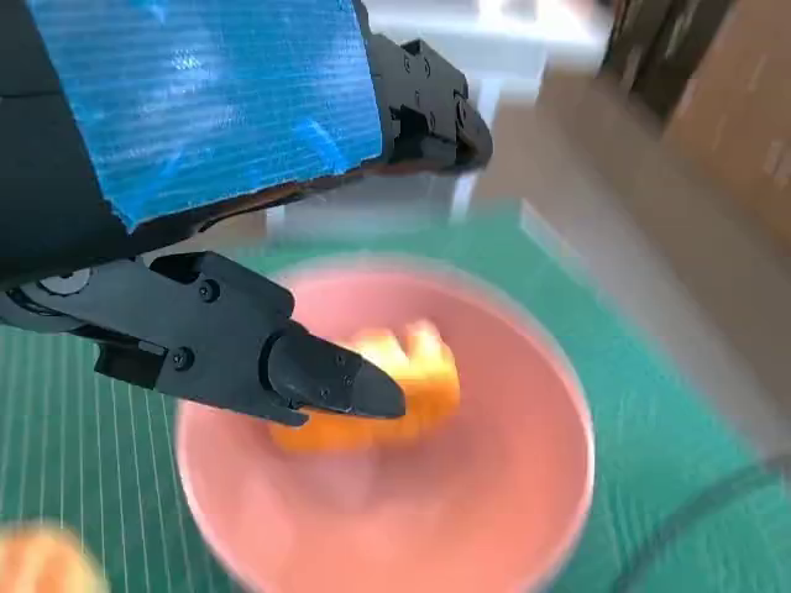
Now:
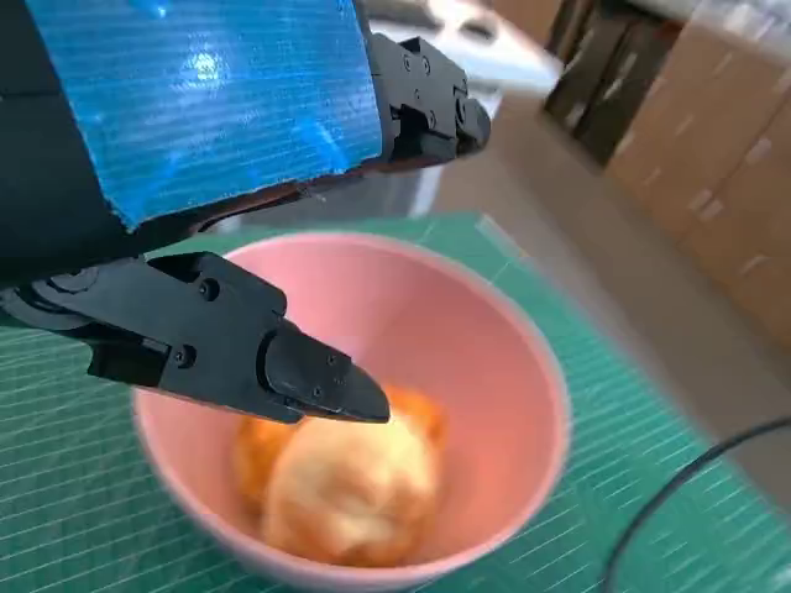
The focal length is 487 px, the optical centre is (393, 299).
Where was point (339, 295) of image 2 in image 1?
[374, 318]
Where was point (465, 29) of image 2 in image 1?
[507, 6]
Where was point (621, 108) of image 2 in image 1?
[684, 63]
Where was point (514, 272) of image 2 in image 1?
[556, 272]
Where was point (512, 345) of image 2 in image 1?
[543, 371]
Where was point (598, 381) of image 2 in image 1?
[642, 388]
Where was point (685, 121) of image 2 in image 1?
[759, 73]
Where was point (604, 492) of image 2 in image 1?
[644, 507]
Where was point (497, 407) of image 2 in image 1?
[529, 432]
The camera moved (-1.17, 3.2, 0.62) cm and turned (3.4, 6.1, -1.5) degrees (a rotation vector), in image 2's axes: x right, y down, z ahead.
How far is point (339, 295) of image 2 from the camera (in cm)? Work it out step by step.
Match in image 1: (374, 318)
Lens distortion: small
Corrected for the turn = (374, 318) rotated by (-3.4, -6.1, 1.5) degrees = (321, 346)
Parallax in y = 346 - 295 = 51 px
Pixels from centre = 346 - 299 = 47 px
Depth = (focal length * move down - pixels from centre * move ahead) / parallax = (487 * 3.2 - 47 * 0.62) / 51 = (1558.4 - 29.14) / 51 = 1529.26 / 51 = 30.0 cm
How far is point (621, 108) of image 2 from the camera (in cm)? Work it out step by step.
Match in image 1: (684, 63)
Lens distortion: small
Corrected for the turn = (684, 63) rotated by (-3.4, -6.1, 1.5) degrees = (617, 116)
Parallax in y = 116 - 108 = 8 px, too small to triangulate
Depth by eye: about 253.9 cm
